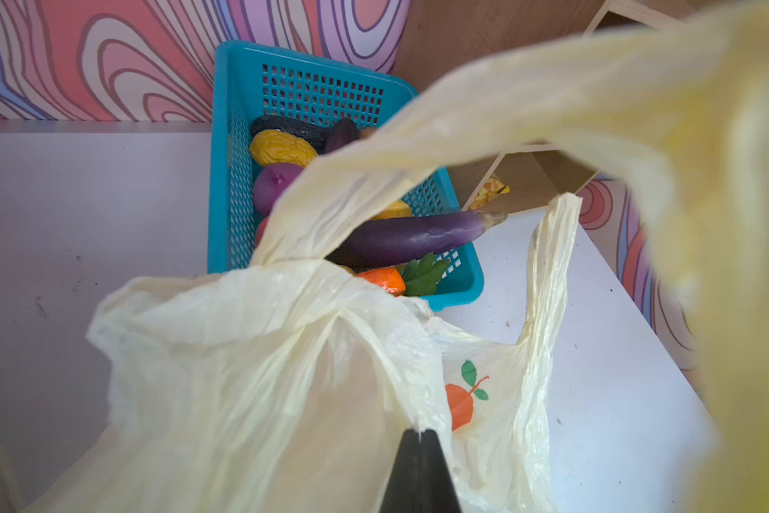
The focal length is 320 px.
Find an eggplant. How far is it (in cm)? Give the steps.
Position in the image: (388, 241)
Edges: (414, 217), (419, 258)
Apparent size = sqrt((419 - 414)**2 + (258 - 217)**2) = 41 px
Physical size ~ 4.4 cm
Depth = focal length * physical size / apparent size = 320 * 4.4 / 41 = 34.3 cm
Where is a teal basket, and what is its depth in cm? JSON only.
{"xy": [280, 81], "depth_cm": 43.6}
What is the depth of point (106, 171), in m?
0.36
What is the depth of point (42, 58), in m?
0.34
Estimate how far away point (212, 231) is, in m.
0.27
